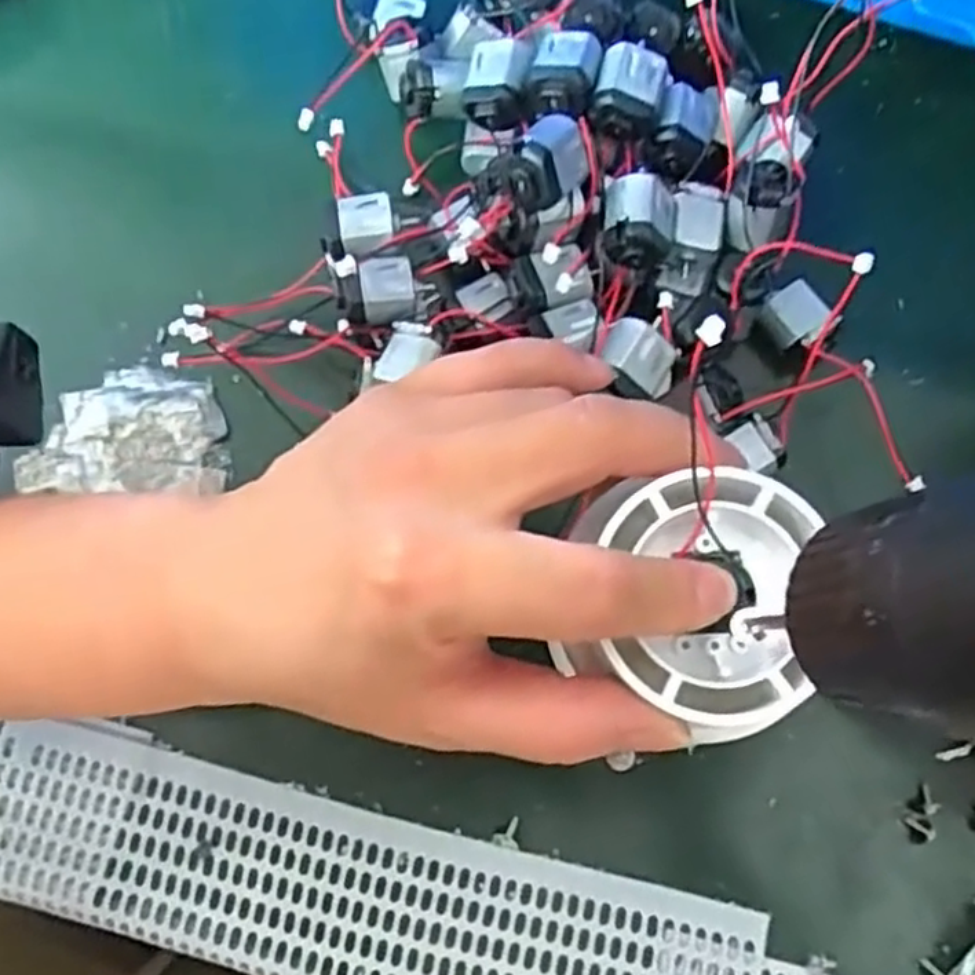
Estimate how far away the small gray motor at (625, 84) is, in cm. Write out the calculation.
Endpoints: (644, 46), (615, 137)
True span ≈ 2.8 cm
Span in the image = √((644 − 615)² + (137 − 46)²) = 96 px
Focal length ≈ 910 px
Depth = focal length × true span / span in the image = 910 × 2.8 / 96 = 26.5 cm
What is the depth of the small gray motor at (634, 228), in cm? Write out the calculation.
Endpoints: (638, 171), (638, 271)
True span ≈ 2.8 cm
Span in the image = 271 − 171 = 100 px
Depth = focal length × true span / span in the image = 910 × 2.8 / 100 = 25.5 cm
